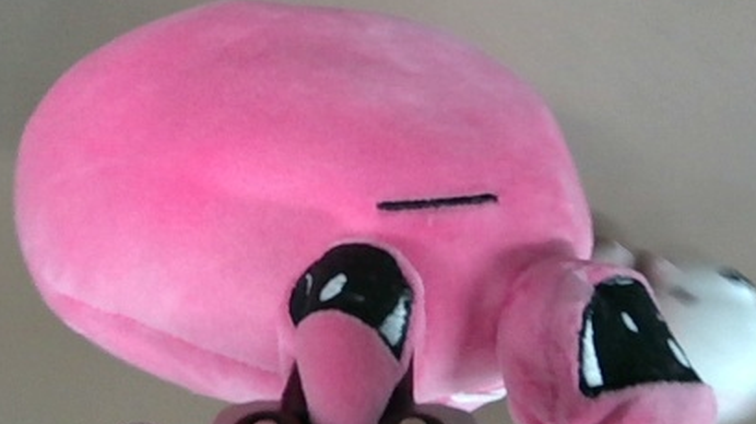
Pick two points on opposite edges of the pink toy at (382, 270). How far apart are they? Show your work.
Actual size ≈ 12.0 cm
Endpoints: (184, 385), (570, 162)
Size in the image = √((570 − 184)² + (385 − 162)²) = 446 px
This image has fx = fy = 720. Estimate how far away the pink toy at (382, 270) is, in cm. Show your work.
Distance = focal length × actual size / size in the image = 720 × 12.0 / 446 = 19.4 cm
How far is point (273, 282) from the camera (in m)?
0.17
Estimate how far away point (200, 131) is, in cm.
18.8
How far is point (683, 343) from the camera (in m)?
0.48
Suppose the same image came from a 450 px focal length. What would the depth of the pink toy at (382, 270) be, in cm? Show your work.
Distance = focal length × actual size / size in the image = 450 × 12.0 / 446 = 12.1 cm
